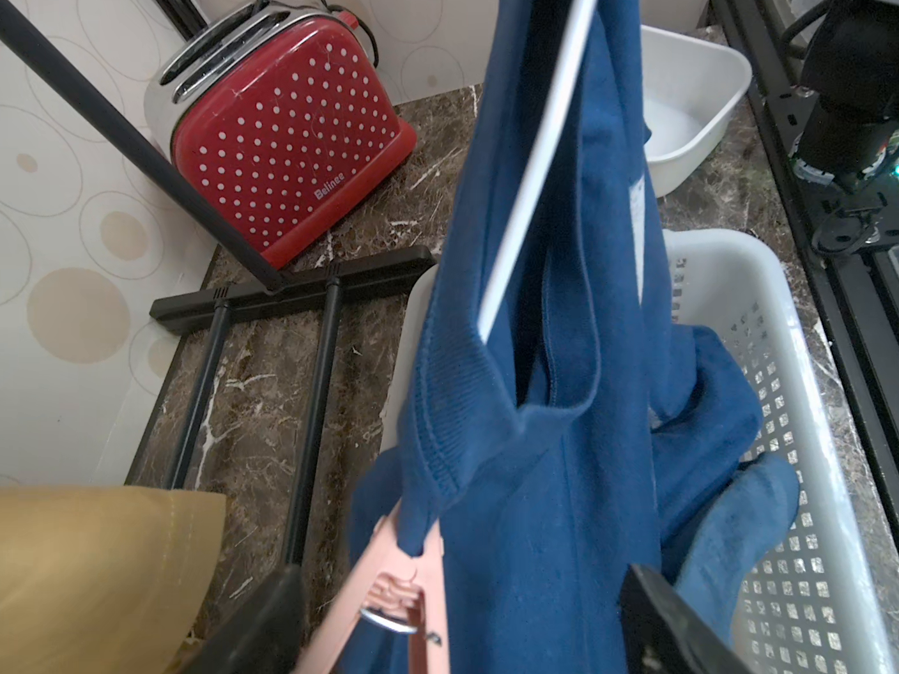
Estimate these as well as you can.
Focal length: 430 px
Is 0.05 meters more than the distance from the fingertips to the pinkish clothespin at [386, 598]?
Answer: yes
